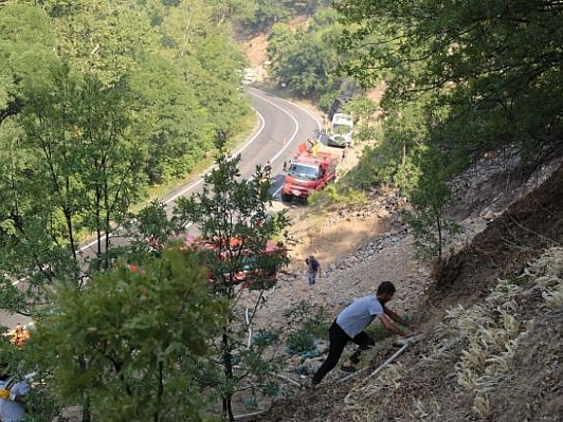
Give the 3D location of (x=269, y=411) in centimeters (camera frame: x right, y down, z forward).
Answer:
(-16, 263, 827)

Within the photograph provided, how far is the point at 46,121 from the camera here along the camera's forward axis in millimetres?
8622

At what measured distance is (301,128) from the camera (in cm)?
5201

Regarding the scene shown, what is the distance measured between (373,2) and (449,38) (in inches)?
50.5

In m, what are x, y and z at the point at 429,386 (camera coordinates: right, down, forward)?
(1.52, 1.80, 6.50)

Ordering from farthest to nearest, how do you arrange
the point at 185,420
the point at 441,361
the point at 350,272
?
the point at 350,272
the point at 441,361
the point at 185,420

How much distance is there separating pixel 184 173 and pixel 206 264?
31553 millimetres

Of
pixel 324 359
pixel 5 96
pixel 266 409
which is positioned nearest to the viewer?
pixel 266 409

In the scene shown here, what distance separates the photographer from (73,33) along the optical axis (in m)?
33.4

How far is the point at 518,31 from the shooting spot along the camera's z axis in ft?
26.4

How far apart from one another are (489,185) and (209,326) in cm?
1765

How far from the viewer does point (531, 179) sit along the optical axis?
1619 cm

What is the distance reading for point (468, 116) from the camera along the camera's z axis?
372 inches

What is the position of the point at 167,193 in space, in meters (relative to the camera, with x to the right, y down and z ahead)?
(-6.43, -1.02, 35.70)

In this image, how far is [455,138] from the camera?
977cm

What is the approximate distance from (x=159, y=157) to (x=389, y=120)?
1538 centimetres

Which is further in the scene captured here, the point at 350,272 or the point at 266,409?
the point at 350,272

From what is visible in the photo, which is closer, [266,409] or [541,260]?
[541,260]

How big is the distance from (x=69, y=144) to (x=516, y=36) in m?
6.27

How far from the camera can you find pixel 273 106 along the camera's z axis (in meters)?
62.4

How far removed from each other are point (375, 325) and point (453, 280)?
170 cm

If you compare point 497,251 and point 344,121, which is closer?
point 497,251

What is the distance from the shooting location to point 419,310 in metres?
9.86
